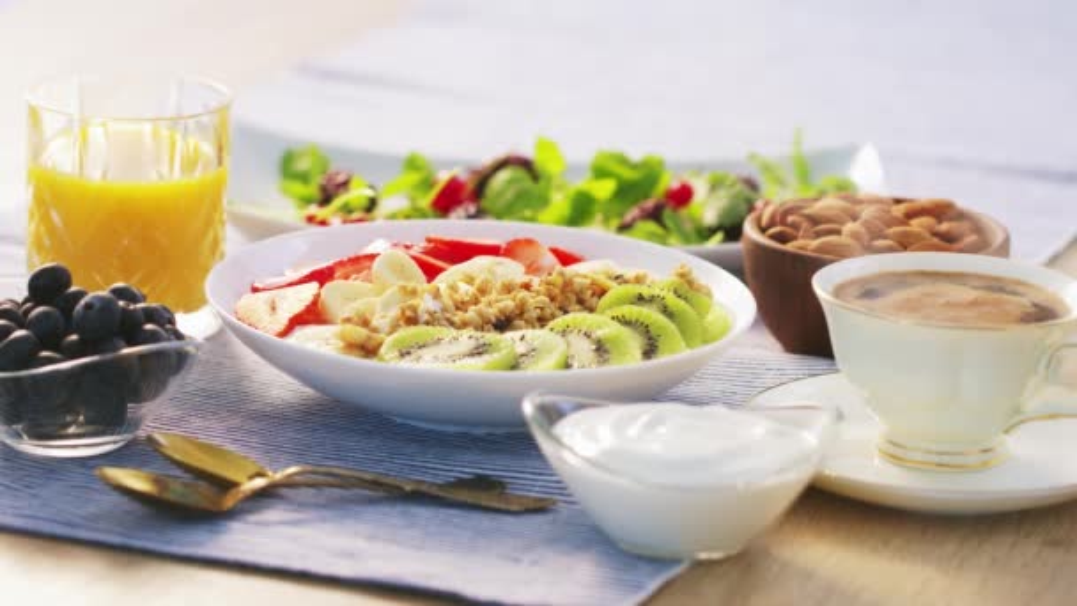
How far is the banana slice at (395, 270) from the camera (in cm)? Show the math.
Endpoints: (370, 277), (426, 277)
True size ≈ 2.2 cm
Apparent size = 426 - 370 = 56 px
Focal length ≈ 2420 px
Distance = focal length · true size / apparent size = 2420 · 2.2 / 56 = 95.1 cm
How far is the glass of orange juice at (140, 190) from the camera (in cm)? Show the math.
Endpoints: (186, 77), (187, 334)
True size ≈ 10.9 cm
Apparent size = √((187 - 186)² + (334 - 77)²) = 257 px
Distance = focal length · true size / apparent size = 2420 · 10.9 / 257 = 102.6 cm
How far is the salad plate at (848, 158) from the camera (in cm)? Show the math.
Endpoints: (234, 174), (883, 186)
True size ≈ 34.9 cm
Apparent size = √((883 - 234)² + (186 - 174)²) = 649 px
Distance = focal length · true size / apparent size = 2420 · 34.9 / 649 = 130.1 cm
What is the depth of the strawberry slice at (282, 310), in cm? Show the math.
Endpoints: (234, 315), (319, 300)
True size ≈ 3.4 cm
Apparent size = √((319 - 234)² + (315 - 300)²) = 86 px
Distance = focal length · true size / apparent size = 2420 · 3.4 / 86 = 95.7 cm
